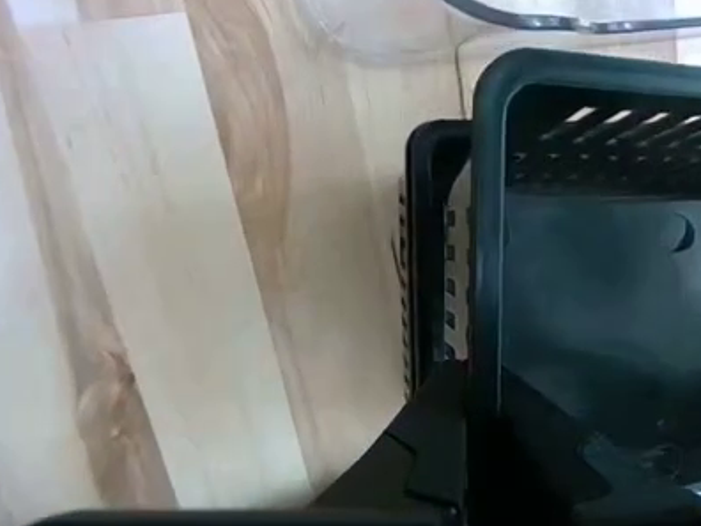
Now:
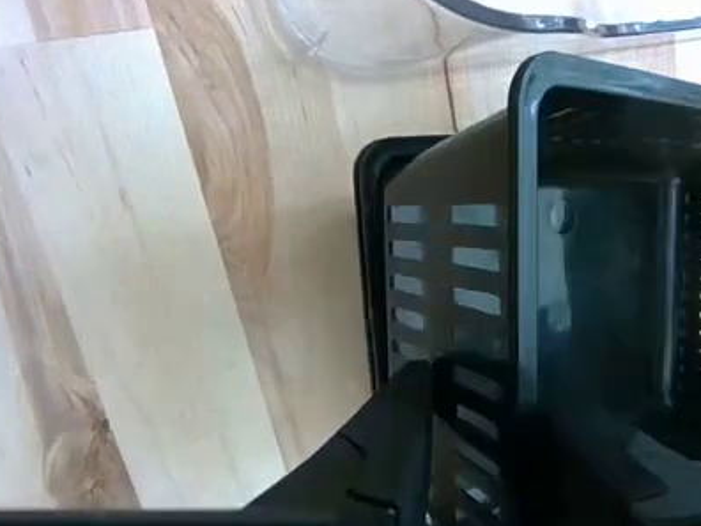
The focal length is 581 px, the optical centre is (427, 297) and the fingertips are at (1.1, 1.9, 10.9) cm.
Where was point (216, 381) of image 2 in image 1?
[234, 342]
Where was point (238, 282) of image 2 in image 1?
[256, 251]
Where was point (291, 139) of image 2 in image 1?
[310, 118]
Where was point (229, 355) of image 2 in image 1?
[245, 316]
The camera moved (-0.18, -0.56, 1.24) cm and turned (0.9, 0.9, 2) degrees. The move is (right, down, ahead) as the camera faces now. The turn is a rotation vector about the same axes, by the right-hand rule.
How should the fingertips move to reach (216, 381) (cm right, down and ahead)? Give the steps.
Same point in image 1: (234, 342)
Lens distortion: small
With the camera's turn undone = (234, 342) rotated by (-0.9, -0.9, -2) degrees = (225, 358)
Shift in y = 358 - 381 = -23 px
Pixels from centre = 358 - 297 = 61 px
Depth = (focal length · move down - pixels from centre · move ahead) / shift = (581 · (-0.56) - 61 · 1.24) / (-23) = (-325.36 - 75.64) / (-23) = -401 / (-23) = 17.4 cm
Right of the camera = (x - centre x) · depth / focal length = (216 - 427) · 17.4 / 581 = -6.3 cm
Down from the camera = (y - centre y) · depth / focal length = (381 - 297) · 17.4 / 581 = 2.5 cm
Offset = (right, down, depth) - fingertips = (-6.3, 2.5, 17.4) - (1.1, 1.9, 10.9) = (-7.4, 0.6, 6.5) cm
Would the fingertips close on that exact spot? no
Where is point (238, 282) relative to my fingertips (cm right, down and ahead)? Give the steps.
Same point in image 1: (256, 251)
Lens distortion: small
With the camera's turn undone = (256, 251) rotated by (-0.9, -0.9, -2) degrees = (245, 266)
Shift in y = 266 - 282 = -16 px
Pixels from centre = 266 - 297 = -31 px
Depth = (focal length · move down - pixels from centre · move ahead) / shift = (581 · (-0.56) - (-31) · 1.24) / (-16) = (-325.36 - (-38.44)) / (-16) = -286.92 / (-16) = 17.9 cm
Right of the camera = (x - centre x) · depth / focal length = (238 - 427) · 17.9 / 581 = -5.8 cm
Down from the camera = (y - centre y) · depth / focal length = (282 - 297) · 17.9 / 581 = -0.5 cm
Offset = (right, down, depth) - fingertips = (-5.8, -0.5, 17.9) - (1.1, 1.9, 10.9) = (-6.9, -2.4, 7.0) cm
Would the fingertips close on that exact spot? no
